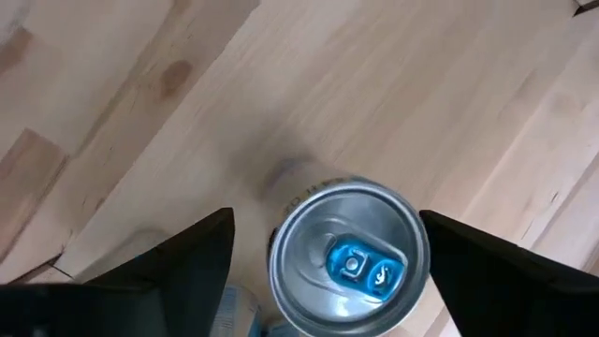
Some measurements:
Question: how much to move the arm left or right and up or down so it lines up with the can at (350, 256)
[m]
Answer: right: 0.004 m; down: 0.006 m

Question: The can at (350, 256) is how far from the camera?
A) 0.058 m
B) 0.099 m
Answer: B) 0.099 m

